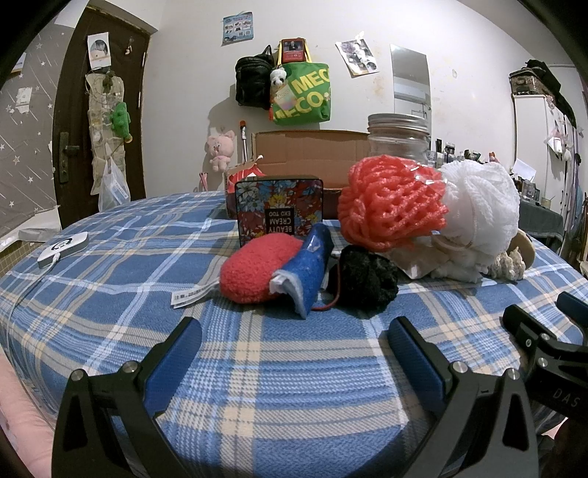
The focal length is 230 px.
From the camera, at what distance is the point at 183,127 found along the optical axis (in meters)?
1.20

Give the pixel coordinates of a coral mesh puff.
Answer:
(390, 206)

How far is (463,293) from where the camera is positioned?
0.13 metres

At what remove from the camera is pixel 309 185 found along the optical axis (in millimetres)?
165

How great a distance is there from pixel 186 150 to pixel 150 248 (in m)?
1.40

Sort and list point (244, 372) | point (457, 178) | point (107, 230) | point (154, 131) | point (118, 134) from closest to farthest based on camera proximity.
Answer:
point (244, 372), point (457, 178), point (107, 230), point (118, 134), point (154, 131)

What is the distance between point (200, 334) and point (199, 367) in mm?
18

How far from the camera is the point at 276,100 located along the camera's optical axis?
1.00 meters

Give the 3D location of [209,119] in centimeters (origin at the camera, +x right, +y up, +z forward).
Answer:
(-54.8, 87.4, 118.6)

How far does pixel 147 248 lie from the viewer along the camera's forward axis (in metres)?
0.20

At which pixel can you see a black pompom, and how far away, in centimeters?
[368,279], 11.7 centimeters

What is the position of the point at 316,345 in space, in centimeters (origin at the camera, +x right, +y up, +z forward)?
(1.1, -4.4, 10.3)

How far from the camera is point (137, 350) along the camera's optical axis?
9.0 centimetres

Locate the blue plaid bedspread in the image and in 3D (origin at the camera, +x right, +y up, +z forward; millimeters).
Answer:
(110, 294), at (-143, -31, 130)

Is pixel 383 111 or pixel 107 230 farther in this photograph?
pixel 383 111

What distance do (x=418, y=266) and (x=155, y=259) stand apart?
0.23m

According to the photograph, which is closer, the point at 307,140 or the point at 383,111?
the point at 307,140

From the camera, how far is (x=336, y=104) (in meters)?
1.15

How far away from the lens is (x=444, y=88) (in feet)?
3.29

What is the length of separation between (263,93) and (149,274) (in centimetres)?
123.2

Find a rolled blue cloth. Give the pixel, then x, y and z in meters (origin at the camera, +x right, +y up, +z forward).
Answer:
[312, 265], at (0.010, -0.006, 0.124)
